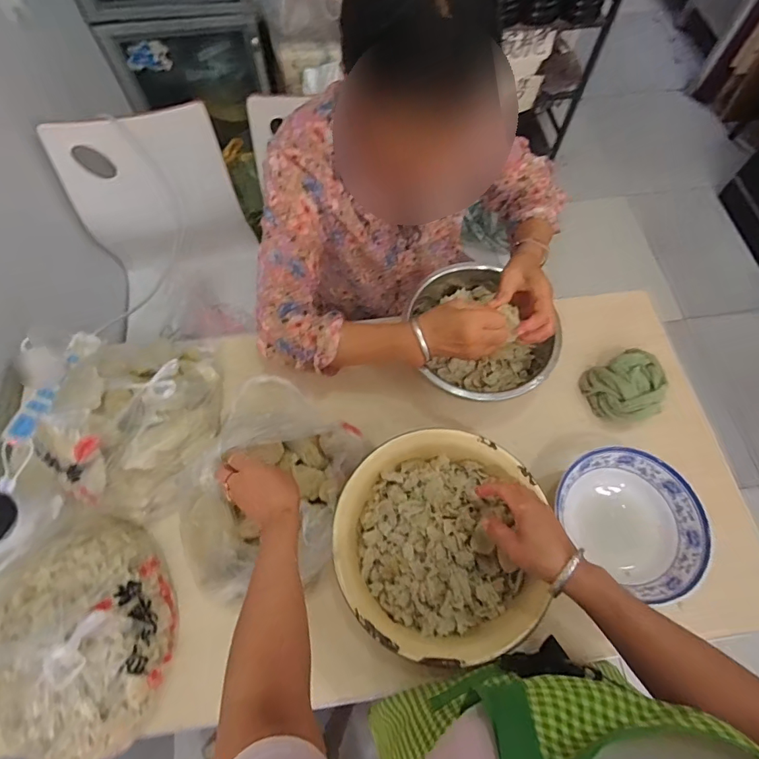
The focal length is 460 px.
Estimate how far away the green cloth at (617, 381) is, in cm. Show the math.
Opposite edges: (578, 385), (667, 385)
True size: about 14.4 cm
Size in the image = 667 - 578 = 89 px
Depth = focal length * true size / size in the image = 460 * 14.4 / 89 = 74.4 cm
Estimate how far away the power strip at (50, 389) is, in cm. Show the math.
Opposite edges: (91, 333), (7, 445)
True size: about 22.3 cm
Size in the image = sqrt((91 - 7)^2 + (445 - 333)^2) = 140 px
Depth = focal length * true size / size in the image = 460 * 22.3 / 140 = 73.3 cm
